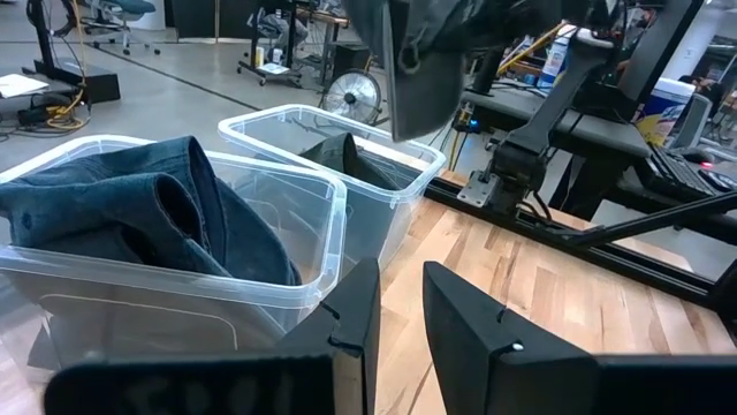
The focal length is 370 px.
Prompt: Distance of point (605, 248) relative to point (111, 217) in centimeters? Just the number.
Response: 73.4

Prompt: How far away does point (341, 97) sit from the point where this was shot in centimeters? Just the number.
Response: 325.3

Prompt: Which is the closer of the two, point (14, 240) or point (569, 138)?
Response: point (14, 240)

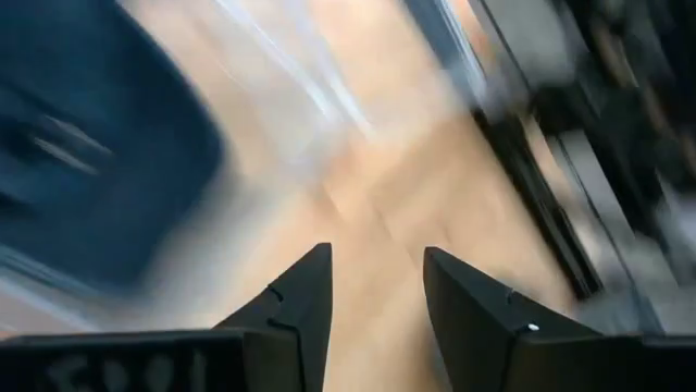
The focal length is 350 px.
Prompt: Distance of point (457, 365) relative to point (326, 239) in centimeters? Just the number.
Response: 30.3

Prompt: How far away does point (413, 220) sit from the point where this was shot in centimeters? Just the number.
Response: 45.9

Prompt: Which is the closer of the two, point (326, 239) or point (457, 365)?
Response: point (457, 365)

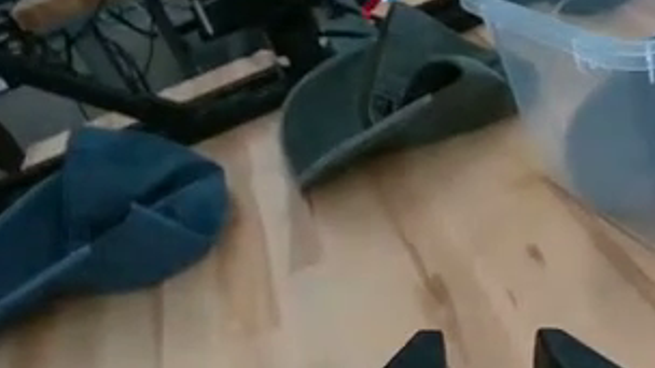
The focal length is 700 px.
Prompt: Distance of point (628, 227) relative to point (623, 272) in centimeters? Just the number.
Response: 3.3

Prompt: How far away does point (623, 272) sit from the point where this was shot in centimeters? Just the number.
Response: 39.6

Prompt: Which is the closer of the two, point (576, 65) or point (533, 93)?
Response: point (576, 65)

